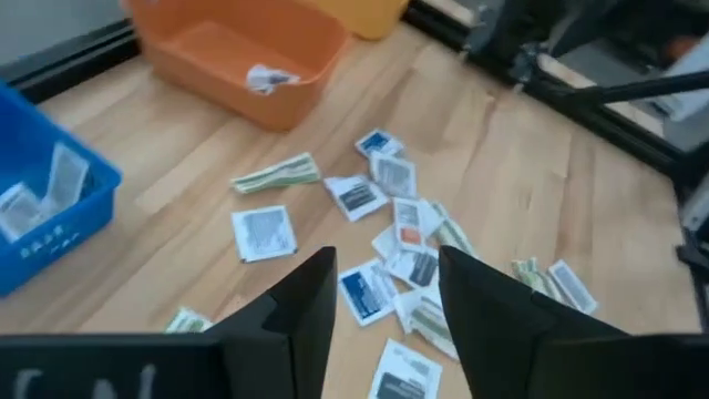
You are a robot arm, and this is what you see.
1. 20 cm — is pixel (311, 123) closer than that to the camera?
Nope
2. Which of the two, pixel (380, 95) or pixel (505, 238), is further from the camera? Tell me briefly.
The more distant is pixel (380, 95).
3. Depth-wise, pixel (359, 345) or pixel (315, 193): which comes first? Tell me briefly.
Pixel (359, 345) is the nearer one.
